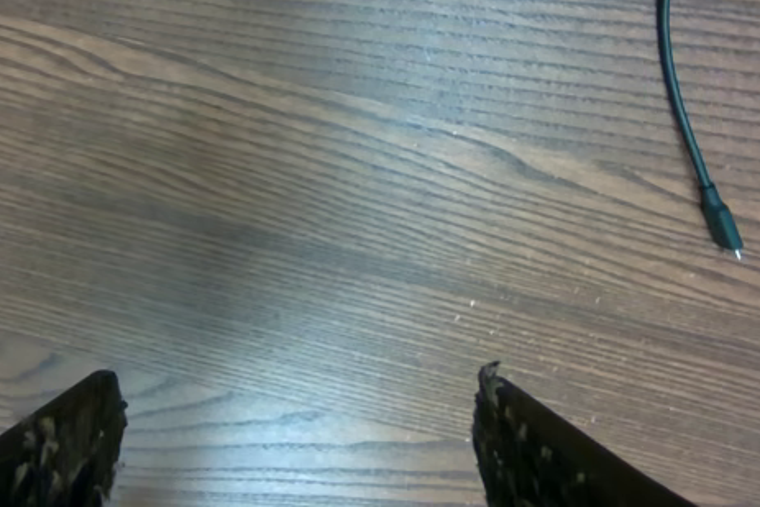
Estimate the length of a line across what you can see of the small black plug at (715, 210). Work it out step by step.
Physical size ≈ 3.5 cm
Edges: (706, 187), (731, 250)
Size in pixels = √((731 - 706)² + (250 - 187)²) = 68 px
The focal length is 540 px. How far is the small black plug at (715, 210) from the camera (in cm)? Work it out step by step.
Distance from the camera = focal length · physical size / size in pixels = 540 · 3.5 / 68 = 27.8 cm
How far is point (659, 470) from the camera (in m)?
0.30
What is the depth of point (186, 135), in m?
0.25
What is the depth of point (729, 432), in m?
0.29
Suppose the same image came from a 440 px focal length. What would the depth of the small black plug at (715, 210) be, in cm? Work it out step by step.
Distance from the camera = focal length · physical size / size in pixels = 440 · 3.5 / 68 = 22.6 cm
